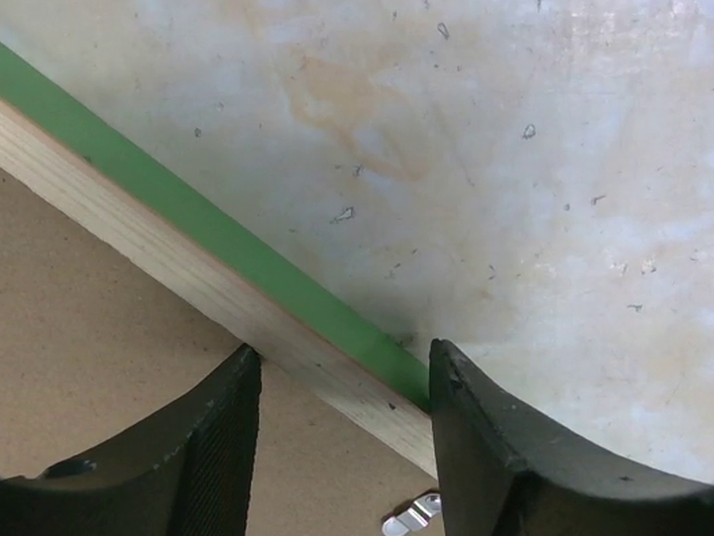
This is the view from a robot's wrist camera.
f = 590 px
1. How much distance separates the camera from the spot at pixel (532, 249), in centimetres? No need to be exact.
around 14 centimetres
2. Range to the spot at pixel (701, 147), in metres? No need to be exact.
around 0.13 metres
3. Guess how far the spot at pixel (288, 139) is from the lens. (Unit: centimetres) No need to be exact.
around 14 centimetres
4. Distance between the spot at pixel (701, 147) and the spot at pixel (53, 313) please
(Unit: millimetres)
around 165 millimetres
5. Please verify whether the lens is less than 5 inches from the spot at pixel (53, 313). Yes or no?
no
